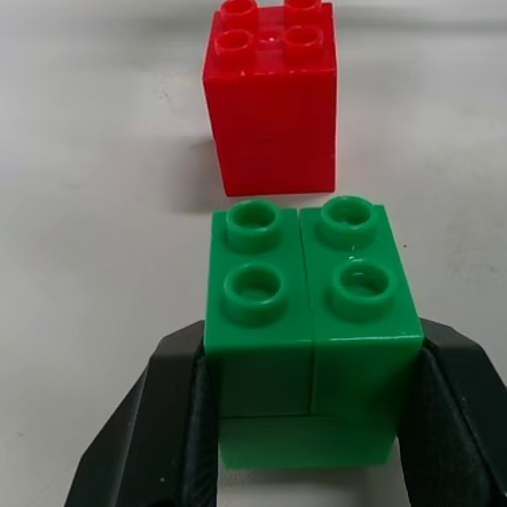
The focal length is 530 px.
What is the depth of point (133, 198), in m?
0.143
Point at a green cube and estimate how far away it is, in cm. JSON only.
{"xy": [304, 323], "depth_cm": 7.7}
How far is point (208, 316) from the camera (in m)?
0.079
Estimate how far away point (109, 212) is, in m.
0.140
